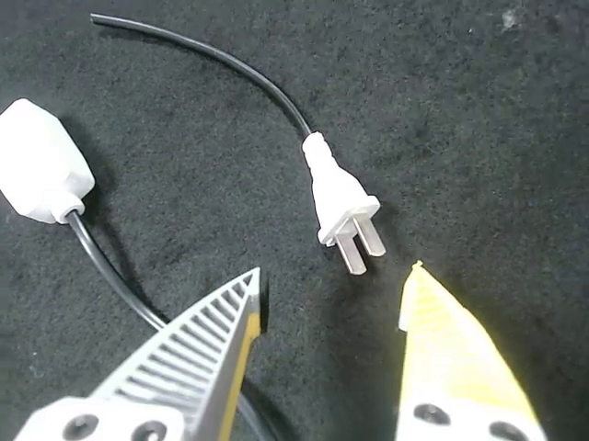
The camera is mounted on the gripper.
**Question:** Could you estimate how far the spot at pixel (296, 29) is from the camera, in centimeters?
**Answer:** 18 cm.

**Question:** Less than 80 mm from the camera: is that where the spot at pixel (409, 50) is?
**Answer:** No.

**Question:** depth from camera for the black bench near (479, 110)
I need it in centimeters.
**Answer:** 15 cm.

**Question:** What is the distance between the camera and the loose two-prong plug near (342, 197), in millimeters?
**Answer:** 138 mm.

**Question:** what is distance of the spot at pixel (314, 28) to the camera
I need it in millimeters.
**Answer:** 176 mm.

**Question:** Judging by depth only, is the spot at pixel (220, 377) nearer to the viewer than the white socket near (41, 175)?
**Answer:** Yes.

